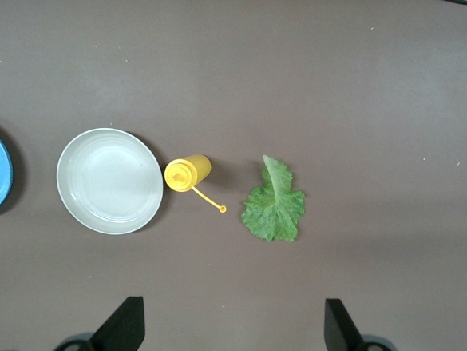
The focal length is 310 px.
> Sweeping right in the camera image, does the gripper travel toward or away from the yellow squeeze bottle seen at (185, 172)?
away from
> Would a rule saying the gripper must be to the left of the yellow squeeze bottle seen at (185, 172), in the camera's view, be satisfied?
no
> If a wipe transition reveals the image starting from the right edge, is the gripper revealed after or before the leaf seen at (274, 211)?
after
